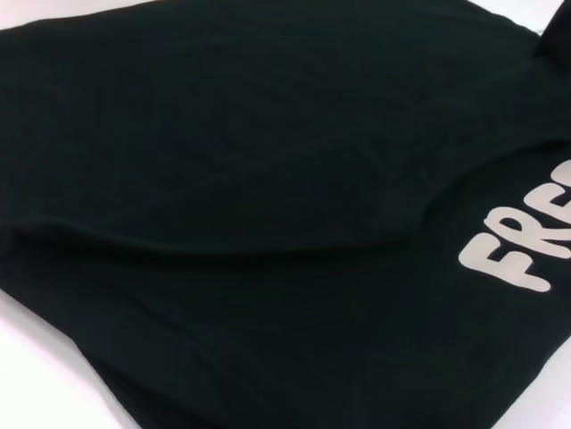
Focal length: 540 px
If you stretched a string from point (319, 253) straight to point (371, 391), how long would it be? In cm, please.

8.0 cm

Roughly how far is point (483, 63) from point (264, 44) in the actual scene? In cm, please.

18.8 cm

I want to know how far point (319, 253) is from the camera. In cm, please.

28.1 cm

